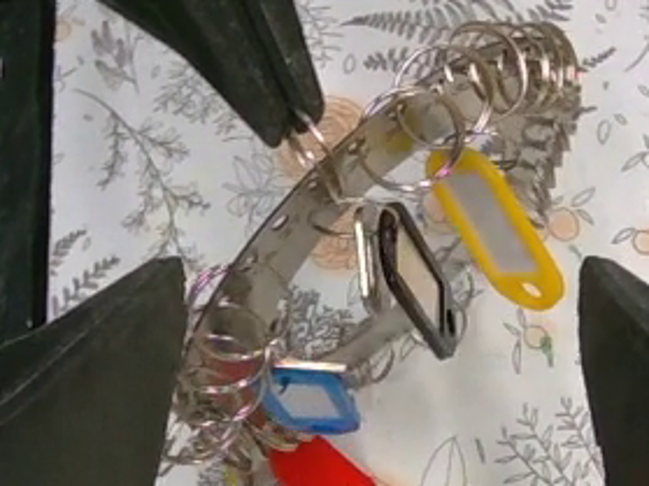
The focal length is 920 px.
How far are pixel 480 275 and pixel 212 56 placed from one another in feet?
0.59

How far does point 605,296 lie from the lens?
0.414ft

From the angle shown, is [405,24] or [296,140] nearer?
[296,140]

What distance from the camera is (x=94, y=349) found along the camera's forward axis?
0.11m

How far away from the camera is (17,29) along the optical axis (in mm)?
419

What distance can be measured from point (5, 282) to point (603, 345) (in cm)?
29.0

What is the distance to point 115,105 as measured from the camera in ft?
1.27

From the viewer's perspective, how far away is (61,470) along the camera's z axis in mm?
97

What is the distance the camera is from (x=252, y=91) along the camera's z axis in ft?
0.56

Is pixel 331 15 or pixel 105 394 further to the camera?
pixel 331 15

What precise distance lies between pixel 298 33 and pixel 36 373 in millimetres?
92

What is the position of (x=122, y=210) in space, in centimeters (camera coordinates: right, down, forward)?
(-7.9, -1.3, 36.7)

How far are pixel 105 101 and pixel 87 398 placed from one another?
0.30 meters

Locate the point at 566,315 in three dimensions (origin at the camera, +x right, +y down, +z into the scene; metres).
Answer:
(0.084, 0.025, 0.314)

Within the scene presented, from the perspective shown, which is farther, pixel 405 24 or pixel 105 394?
pixel 405 24

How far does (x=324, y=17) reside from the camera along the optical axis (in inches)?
15.06

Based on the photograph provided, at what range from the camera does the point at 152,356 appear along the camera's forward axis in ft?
0.42
